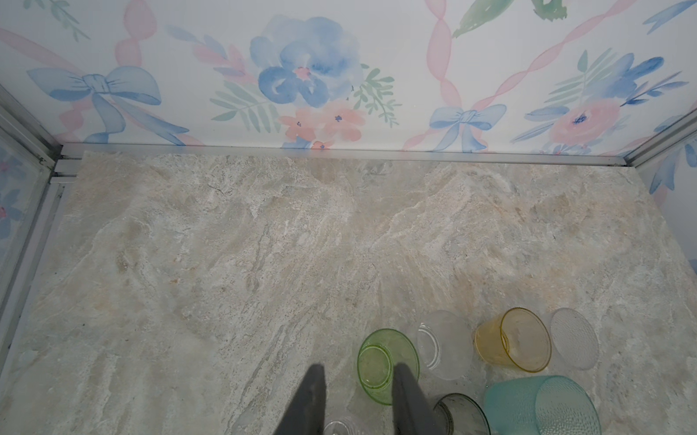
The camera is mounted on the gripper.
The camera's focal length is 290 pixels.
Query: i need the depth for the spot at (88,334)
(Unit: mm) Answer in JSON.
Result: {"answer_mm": 369}
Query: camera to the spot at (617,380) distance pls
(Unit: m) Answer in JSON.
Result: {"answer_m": 0.446}
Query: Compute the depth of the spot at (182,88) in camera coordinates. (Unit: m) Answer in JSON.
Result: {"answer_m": 0.418}
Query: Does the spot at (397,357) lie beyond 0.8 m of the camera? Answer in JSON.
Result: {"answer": false}
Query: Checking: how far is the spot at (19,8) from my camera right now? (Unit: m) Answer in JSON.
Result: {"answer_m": 0.321}
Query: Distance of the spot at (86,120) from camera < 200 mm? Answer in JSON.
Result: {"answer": false}
